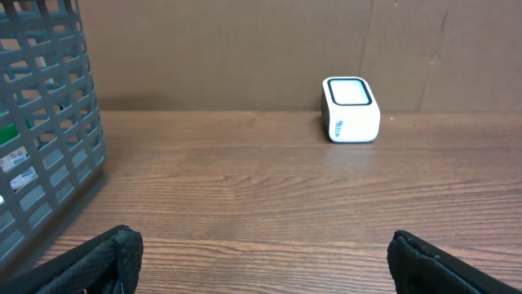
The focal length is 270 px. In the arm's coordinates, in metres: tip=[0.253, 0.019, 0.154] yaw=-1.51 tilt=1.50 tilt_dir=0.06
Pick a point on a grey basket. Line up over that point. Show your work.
Grey basket: at (47, 98)
Going straight down, the gripper lands: below the image
Gap right in the image ≈ -0.214 m
Gap up in the image ≈ 0.185 m
Image right, in the arm's axes = (cos(yaw), sin(yaw)) = (cos(-1.51), sin(-1.51)) = (0.061, -0.998)
Image up, in the arm's axes = (-sin(yaw), cos(yaw)) = (0.998, 0.061)
Move = gap right × image right + gap up × image up = -0.214 × (0.061, -0.998) + 0.185 × (0.998, 0.061) = (0.172, 0.225) m
Target = tip + move = (0.253, 0.019) + (0.172, 0.225) = (0.425, 0.244) m
Distance to move = √(0.172² + 0.225²) = 0.283 m
Lined up before the move (within 0.02 m)? 0.283 ≥ 0.02, so no
